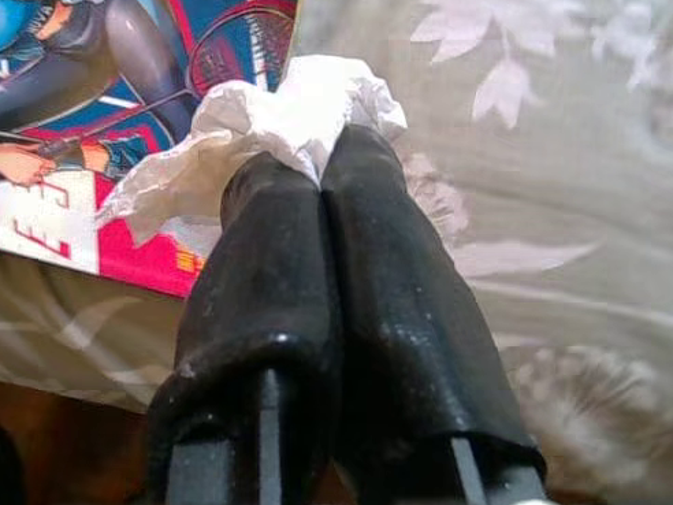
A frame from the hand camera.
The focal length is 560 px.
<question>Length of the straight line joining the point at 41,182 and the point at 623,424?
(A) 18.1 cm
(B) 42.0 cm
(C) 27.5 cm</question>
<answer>(C) 27.5 cm</answer>
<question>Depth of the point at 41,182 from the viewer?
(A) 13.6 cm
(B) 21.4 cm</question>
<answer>(B) 21.4 cm</answer>
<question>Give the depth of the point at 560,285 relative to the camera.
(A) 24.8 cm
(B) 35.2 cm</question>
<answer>(A) 24.8 cm</answer>
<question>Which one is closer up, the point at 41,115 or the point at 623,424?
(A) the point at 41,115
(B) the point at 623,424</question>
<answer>(A) the point at 41,115</answer>
